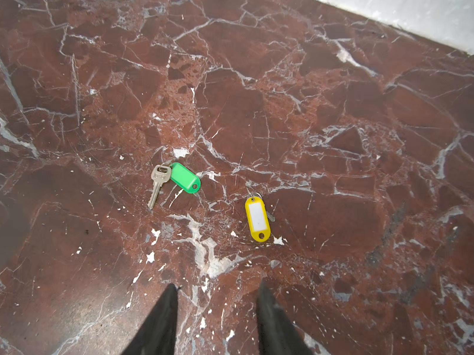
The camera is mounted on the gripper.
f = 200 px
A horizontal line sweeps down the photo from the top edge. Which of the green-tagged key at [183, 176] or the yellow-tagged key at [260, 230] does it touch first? The green-tagged key
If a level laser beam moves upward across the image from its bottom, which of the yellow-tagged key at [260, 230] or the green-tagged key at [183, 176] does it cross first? The yellow-tagged key
